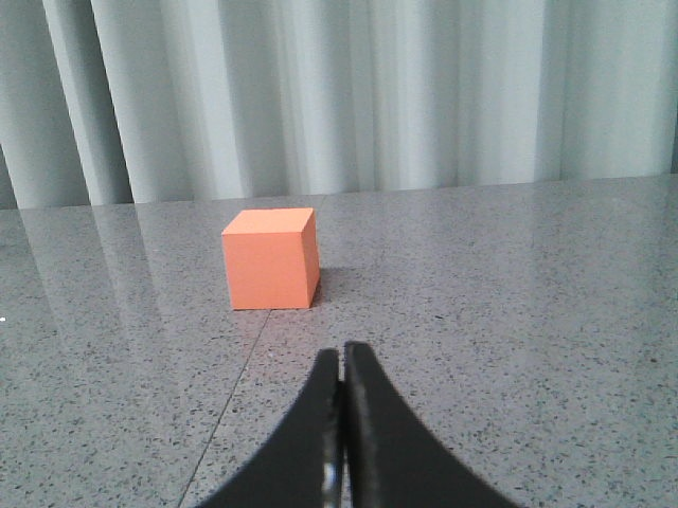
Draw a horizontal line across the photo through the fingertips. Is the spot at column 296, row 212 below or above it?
The spot at column 296, row 212 appears above the fingertips in the photo.

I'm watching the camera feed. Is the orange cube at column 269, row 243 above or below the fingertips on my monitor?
In the photo, the orange cube at column 269, row 243 is above the fingertips.

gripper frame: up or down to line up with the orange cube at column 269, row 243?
In the end effector's frame, the vertical direction toward the orange cube at column 269, row 243 is down.

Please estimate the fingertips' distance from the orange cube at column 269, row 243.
The fingertips are 26.9 cm from the orange cube at column 269, row 243.

